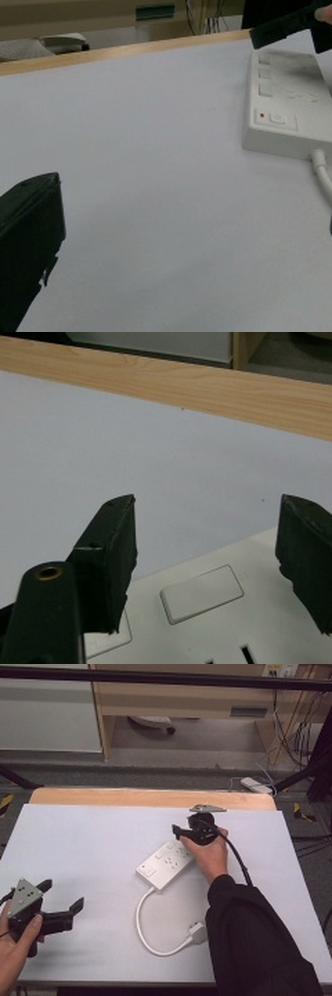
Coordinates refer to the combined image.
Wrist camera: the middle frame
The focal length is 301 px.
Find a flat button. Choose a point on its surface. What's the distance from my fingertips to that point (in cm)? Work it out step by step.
Where the fingertips would meet: at (204, 520), depth ~ 11.2 cm
Flat button: at (202, 594), depth ~ 11.3 cm
Ahead = object depth - fingertip depth = 11.3 - 11.2 = 0.1 cm
Right of the fingertips ~ 0.0 cm
Down from the fingertips ~ 2.8 cm
Distance = sqrt(ahead**2 + right**2 + down**2) = sqrt(0.1**2 + 0.0**2 + 2.8**2) = 2.8 cm
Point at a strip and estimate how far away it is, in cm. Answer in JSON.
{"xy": [274, 637], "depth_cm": 10.1}
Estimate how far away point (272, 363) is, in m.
1.417
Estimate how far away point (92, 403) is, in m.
0.249
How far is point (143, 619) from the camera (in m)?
0.110
